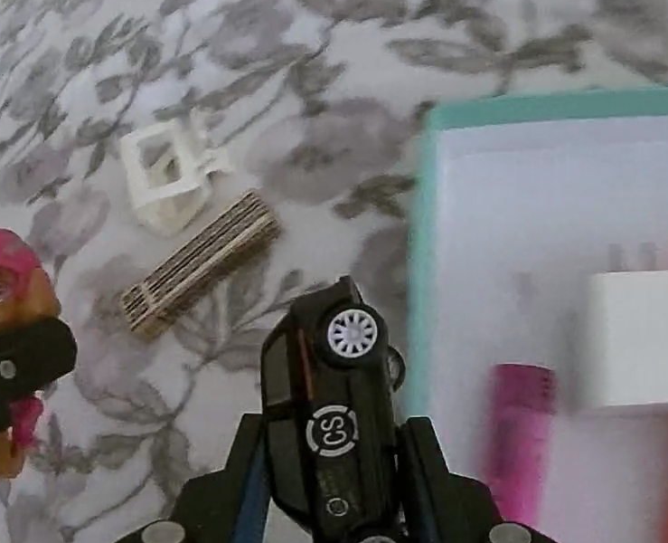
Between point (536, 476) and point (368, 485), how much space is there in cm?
9.1

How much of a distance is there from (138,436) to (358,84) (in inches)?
7.59

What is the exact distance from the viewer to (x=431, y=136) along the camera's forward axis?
0.660 feet

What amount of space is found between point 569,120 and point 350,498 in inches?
6.61

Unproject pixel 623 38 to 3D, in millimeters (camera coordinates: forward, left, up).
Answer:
(223, -137, 111)

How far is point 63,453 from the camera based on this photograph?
9.20 inches

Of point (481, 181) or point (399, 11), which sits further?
point (399, 11)

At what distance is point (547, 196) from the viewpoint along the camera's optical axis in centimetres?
20.4

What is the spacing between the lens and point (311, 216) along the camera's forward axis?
0.788 ft

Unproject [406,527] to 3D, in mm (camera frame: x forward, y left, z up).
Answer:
(92, -13, -46)

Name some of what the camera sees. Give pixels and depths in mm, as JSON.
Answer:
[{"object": "white hair clip", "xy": [165, 182], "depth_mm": 249}, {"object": "black toy car", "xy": [342, 444], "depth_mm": 97}, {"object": "patterned gold-and-black bar", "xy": [197, 277], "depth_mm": 231}, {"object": "white charger", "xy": [644, 345], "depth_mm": 145}]

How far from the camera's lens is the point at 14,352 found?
12.9 centimetres

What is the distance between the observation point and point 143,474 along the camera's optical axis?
0.708 feet

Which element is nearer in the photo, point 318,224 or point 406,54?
point 318,224

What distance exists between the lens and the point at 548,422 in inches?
6.52

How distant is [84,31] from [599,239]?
41.1cm

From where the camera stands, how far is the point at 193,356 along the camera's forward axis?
0.758ft

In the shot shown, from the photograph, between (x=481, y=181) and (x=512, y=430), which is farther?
(x=481, y=181)
